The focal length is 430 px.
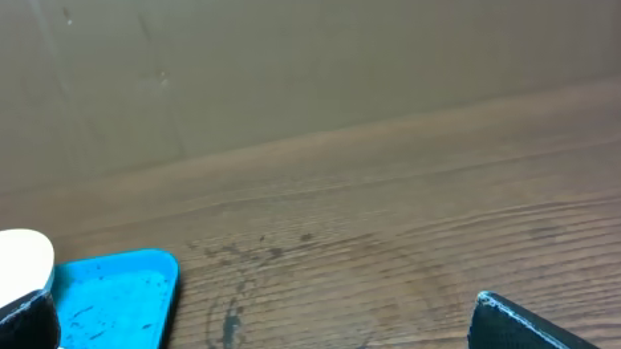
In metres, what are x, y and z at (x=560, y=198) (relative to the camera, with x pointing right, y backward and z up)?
(0.221, -0.410, -0.021)

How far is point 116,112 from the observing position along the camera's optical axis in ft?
1.94

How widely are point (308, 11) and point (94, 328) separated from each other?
1.419ft

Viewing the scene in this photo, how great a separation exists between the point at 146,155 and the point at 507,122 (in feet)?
1.62

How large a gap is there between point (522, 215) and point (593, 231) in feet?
0.17

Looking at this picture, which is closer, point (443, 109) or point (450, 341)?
point (450, 341)

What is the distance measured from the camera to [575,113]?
21.53 inches

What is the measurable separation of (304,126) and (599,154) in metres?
0.34

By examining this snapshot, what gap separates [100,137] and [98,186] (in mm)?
73

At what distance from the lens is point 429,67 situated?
1.959 feet

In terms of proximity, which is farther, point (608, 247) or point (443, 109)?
point (443, 109)

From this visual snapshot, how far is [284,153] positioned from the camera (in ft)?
1.92

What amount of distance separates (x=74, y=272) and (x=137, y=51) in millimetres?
302

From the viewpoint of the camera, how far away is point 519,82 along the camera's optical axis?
620 millimetres

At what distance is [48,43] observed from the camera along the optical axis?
1.764 ft

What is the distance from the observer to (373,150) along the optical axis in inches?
21.66

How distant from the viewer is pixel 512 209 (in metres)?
0.41

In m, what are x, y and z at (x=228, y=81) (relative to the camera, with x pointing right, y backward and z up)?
(-0.114, -0.584, 0.129)

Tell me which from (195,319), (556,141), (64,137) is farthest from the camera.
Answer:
(64,137)

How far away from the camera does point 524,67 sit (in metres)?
0.61

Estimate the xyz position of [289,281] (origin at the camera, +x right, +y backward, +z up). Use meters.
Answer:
(-0.018, -0.369, -0.091)

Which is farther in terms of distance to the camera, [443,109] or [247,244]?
[443,109]

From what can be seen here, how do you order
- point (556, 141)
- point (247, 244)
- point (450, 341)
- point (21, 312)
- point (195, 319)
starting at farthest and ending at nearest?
point (556, 141), point (247, 244), point (195, 319), point (450, 341), point (21, 312)
